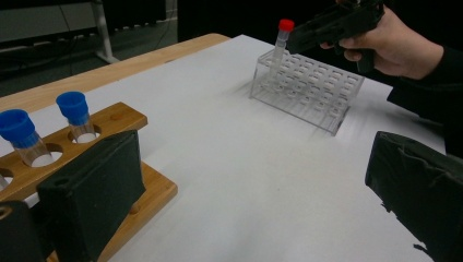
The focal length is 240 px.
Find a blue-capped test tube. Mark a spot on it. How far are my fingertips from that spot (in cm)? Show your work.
Where the fingertips would meet: pixel (253, 145), depth: about 11.2 cm
Blue-capped test tube: pixel (71, 102), depth: about 15.3 cm
Forward = object depth - fingertip depth = 15.3 - 11.2 = 4.1 cm
Right of the fingertips: about -11.4 cm
Down from the fingertips: about -2.5 cm
Straight-line distance = sqrt(forward^2 + right^2 + down^2) = sqrt(4.1^2 + (-11.4)^2 + (-2.5)^2) = 12.4 cm
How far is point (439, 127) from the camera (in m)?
0.423
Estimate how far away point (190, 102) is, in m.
0.380
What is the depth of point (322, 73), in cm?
36.8
